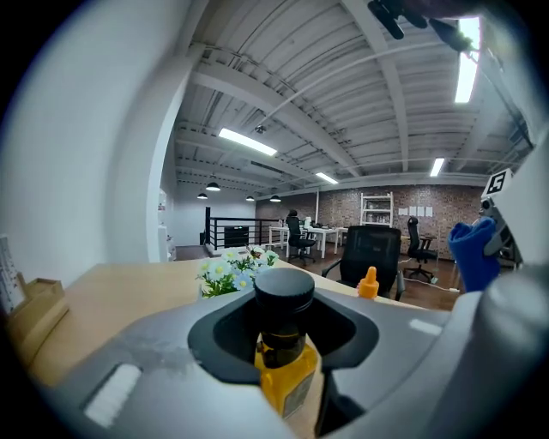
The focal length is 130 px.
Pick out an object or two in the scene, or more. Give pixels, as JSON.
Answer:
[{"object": "bottle", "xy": [287, 377]}]

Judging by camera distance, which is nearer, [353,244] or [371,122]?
[353,244]

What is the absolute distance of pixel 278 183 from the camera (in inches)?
215.37

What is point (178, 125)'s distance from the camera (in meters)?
2.024

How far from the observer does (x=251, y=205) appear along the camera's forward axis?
6122 mm

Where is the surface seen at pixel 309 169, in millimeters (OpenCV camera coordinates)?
(1191, -1984, 4587)

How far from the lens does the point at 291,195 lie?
5.768 metres

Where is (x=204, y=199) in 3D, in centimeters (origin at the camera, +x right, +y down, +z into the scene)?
(-333.5, -104.6, 544.0)

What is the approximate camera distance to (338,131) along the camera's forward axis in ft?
7.597

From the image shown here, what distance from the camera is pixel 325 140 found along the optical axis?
2369 millimetres

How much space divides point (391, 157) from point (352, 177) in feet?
5.007

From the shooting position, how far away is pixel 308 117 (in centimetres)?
197.7

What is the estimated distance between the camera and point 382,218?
3.476m

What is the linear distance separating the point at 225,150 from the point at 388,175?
15.552ft

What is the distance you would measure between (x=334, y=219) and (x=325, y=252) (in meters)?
1.628

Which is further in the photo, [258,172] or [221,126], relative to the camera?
[258,172]

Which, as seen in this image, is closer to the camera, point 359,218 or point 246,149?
point 246,149

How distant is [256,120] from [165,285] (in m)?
2.921
